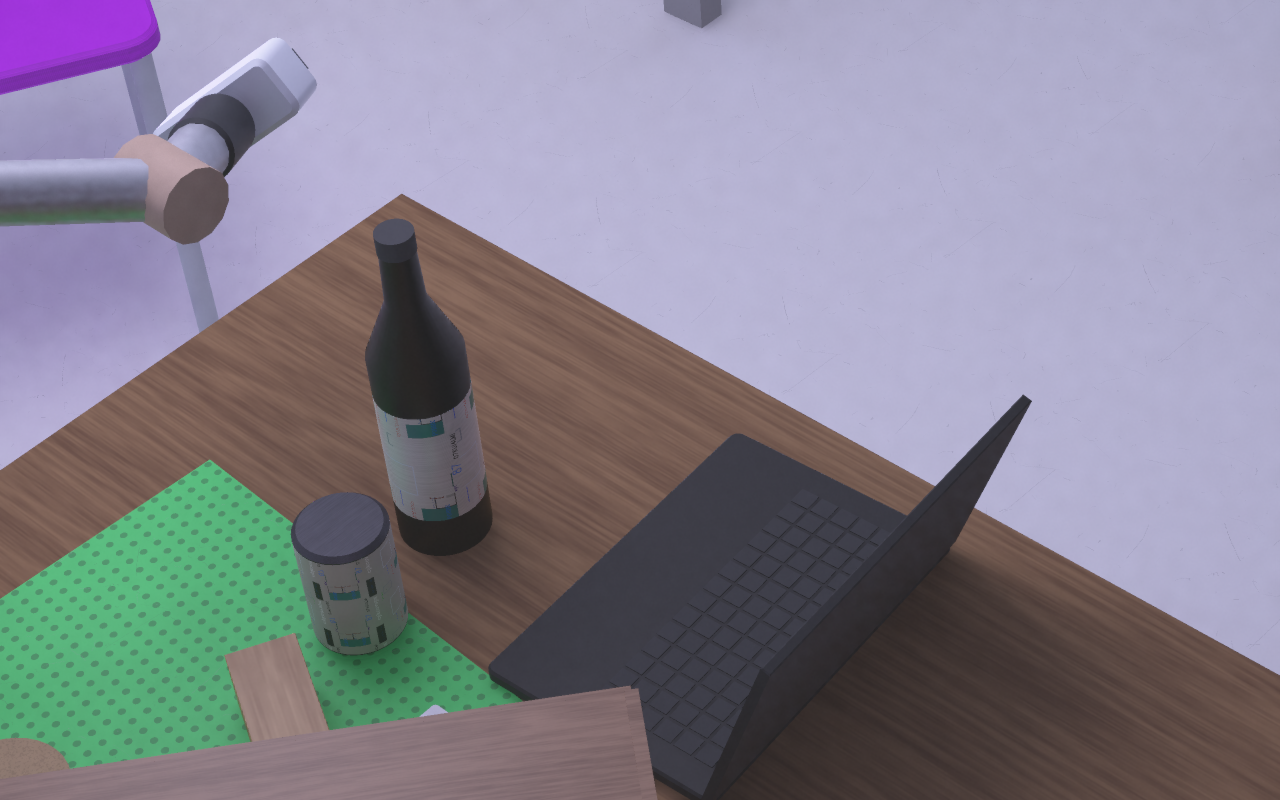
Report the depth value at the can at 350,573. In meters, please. 1.76 meters
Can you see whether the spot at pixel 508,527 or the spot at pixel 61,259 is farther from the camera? the spot at pixel 61,259
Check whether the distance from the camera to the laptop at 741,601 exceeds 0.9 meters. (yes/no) yes
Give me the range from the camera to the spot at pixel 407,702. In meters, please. 1.79 meters
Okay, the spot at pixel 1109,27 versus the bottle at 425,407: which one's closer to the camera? the bottle at 425,407
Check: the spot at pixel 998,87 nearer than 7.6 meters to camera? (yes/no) yes
